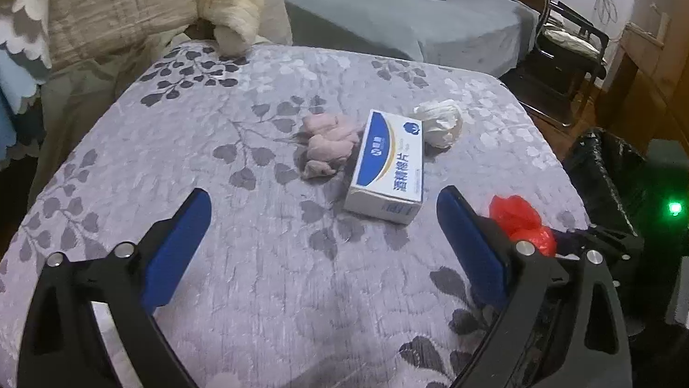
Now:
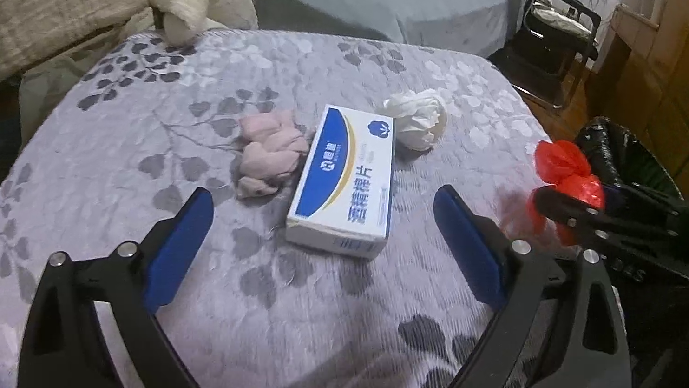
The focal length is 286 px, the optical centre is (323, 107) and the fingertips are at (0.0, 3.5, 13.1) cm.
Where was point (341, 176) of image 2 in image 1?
[387, 159]
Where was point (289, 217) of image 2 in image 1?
[352, 186]
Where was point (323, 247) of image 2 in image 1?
[371, 214]
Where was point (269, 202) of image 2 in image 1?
[328, 182]
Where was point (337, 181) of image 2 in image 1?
[384, 162]
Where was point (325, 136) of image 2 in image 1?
[373, 131]
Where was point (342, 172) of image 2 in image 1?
[387, 157]
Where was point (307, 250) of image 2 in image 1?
[359, 216]
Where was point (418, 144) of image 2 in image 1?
[440, 142]
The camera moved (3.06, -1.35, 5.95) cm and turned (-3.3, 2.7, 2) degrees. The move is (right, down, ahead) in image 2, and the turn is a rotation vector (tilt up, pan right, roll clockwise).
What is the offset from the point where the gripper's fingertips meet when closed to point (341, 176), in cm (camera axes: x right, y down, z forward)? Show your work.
Match in image 1: (387, 159)
Lens distortion: small
Corrected for the turn = (387, 159) rotated by (3.3, -2.7, -2) degrees = (374, 140)
Shift in y = 140 - 176 = -36 px
Pixels from centre = 140 - 107 = 33 px
Depth = (focal length * move down - pixels from centre * move ahead) / shift = (286 * (-1.35) - 33 * 5.95) / (-36) = (-386.1 - 196.35) / (-36) = -582.45 / (-36) = 16.2 cm
Right of the camera = (x - centre x) * depth / focal length = (341 - 323) * 16.2 / 286 = 1.0 cm
Down from the camera = (y - centre y) * depth / focal length = (176 - 107) * 16.2 / 286 = 3.9 cm
From the fingertips = (right, down, depth) - fingertips = (1.0, 3.9, 16.2) - (0.0, 3.5, 13.1) = (1.0, 0.4, 3.1) cm
Between the fingers? no
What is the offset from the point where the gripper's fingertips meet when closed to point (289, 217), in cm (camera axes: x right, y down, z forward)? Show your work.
Match in image 1: (352, 186)
Lens distortion: small
Corrected for the turn = (352, 186) rotated by (3.3, -2.7, -2) degrees = (341, 167)
Shift in x = 341 - 289 = 52 px
Pixels from centre = 341 - 323 = 18 px
Depth = (focal length * move right - pixels from centre * move ahead) / shift = (286 * 3.06 - 18 * 5.95) / 52 = (875.16 - 107.1) / 52 = 768.06 / 52 = 14.8 cm
Right of the camera ~ -1.9 cm
Down from the camera ~ 6.0 cm
From the fingertips = (right, down, depth) - fingertips = (-1.9, 6.0, 14.8) - (0.0, 3.5, 13.1) = (-1.9, 2.5, 1.7) cm
Between the fingers? no
